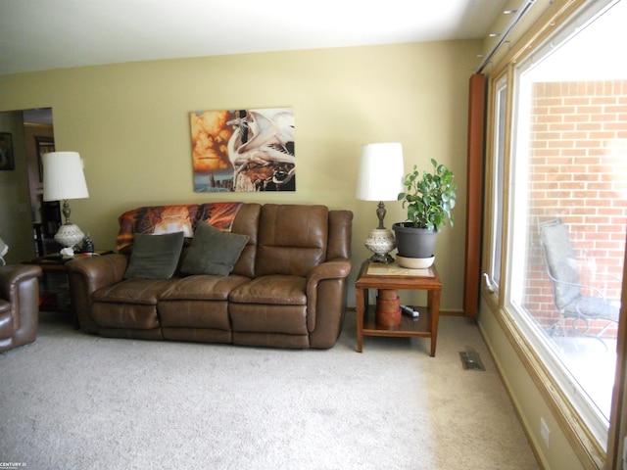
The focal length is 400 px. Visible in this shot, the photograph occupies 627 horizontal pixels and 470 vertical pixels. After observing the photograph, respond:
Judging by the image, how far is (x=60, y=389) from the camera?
2406mm

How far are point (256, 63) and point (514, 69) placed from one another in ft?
7.25

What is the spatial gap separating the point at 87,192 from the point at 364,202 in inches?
104

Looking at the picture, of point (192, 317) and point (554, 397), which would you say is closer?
point (554, 397)

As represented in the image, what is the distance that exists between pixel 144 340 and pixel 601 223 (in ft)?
9.89

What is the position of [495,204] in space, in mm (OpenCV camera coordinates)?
(1334, -227, 2928)

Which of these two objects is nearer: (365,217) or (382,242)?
(382,242)

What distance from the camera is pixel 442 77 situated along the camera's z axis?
337cm

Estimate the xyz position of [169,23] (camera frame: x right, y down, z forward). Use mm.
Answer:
(-1054, -1557, 2928)

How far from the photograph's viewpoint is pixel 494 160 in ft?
9.72

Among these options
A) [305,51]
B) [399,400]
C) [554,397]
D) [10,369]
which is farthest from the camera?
[305,51]

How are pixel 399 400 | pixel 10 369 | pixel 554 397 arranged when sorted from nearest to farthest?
1. pixel 554 397
2. pixel 399 400
3. pixel 10 369

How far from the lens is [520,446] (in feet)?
5.97

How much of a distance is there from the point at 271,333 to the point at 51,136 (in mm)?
5357

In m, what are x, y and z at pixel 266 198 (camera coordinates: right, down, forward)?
(-0.44, -0.35, 3.79)

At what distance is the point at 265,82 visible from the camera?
365cm

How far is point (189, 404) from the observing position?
221 centimetres

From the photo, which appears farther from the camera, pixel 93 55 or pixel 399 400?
pixel 93 55

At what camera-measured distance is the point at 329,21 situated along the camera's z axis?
2.91 m

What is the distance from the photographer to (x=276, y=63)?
3604 millimetres

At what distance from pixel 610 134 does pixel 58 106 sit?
4665 millimetres

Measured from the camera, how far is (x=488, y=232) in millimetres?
3072

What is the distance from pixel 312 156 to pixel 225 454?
2.54 meters
